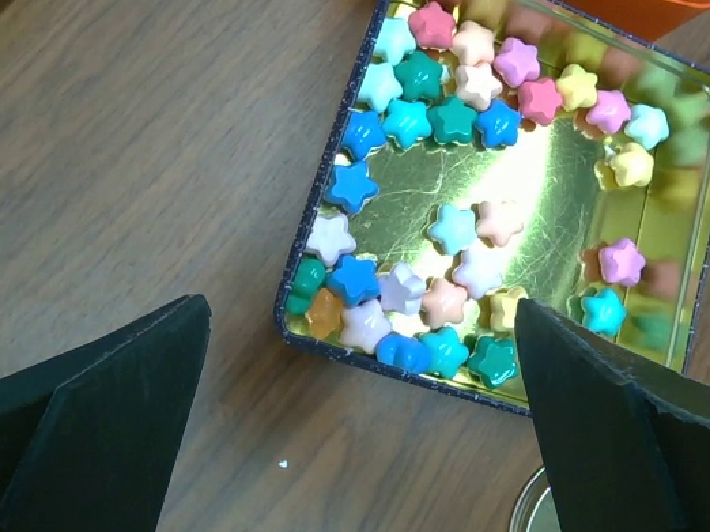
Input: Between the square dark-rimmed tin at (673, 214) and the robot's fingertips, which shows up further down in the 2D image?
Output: the robot's fingertips
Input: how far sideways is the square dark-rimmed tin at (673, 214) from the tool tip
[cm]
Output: right by 14.7 centimetres
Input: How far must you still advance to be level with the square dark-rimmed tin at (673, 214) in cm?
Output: 9.3 centimetres
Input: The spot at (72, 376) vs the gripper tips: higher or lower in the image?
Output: lower
